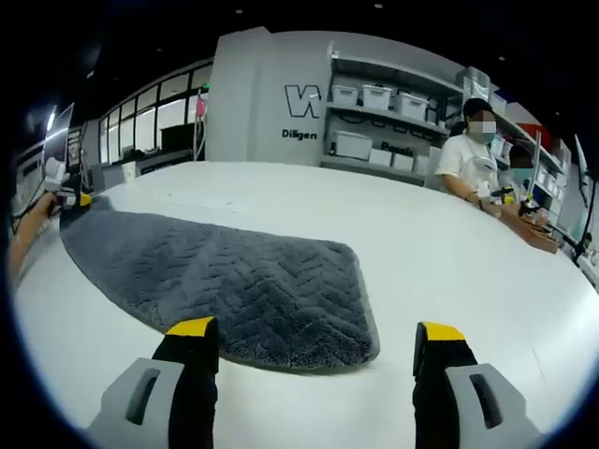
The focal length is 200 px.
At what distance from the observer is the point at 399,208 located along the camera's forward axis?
0.478 metres

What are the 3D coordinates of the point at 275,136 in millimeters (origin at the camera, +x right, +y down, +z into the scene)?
(-447, -1291, 2379)

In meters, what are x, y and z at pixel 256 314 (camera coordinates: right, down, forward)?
(-0.041, 0.064, 0.143)

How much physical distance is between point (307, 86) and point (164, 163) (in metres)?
2.080

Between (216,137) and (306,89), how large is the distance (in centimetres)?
136.8

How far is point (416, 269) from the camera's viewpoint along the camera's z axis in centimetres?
23.8

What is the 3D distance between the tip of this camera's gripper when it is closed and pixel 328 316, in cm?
1.6

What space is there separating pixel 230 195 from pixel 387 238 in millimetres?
353

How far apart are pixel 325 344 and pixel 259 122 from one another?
2762 millimetres

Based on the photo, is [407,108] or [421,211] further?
[407,108]

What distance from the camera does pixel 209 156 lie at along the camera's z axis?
2.414 m

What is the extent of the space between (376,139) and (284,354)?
2.612 metres

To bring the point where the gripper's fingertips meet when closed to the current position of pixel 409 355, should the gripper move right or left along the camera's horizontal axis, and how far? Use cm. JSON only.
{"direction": "right", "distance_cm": 7.2}

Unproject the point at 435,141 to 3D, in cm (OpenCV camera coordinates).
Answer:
(170.2, -123.5, 206.0)

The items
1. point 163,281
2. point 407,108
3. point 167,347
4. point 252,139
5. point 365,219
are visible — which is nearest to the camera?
point 167,347

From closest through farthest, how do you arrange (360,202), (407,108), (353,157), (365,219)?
(365,219) < (360,202) < (407,108) < (353,157)

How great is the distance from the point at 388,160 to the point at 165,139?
393.8cm

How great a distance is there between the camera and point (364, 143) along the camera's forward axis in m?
1.936

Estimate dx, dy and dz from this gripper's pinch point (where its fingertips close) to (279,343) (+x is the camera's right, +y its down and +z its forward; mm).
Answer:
(-32, 22, -5)

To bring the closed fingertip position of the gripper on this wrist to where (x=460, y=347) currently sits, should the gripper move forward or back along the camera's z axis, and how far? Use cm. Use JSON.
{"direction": "back", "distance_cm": 6.5}

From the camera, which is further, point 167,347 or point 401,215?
point 401,215

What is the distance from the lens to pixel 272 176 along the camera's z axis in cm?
65.4

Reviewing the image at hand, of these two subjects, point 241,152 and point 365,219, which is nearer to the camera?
point 365,219

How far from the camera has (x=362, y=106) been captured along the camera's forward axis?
5.566 feet

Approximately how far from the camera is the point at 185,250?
213 millimetres

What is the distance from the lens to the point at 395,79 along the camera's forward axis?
1637 millimetres

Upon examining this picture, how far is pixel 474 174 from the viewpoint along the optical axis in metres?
0.787
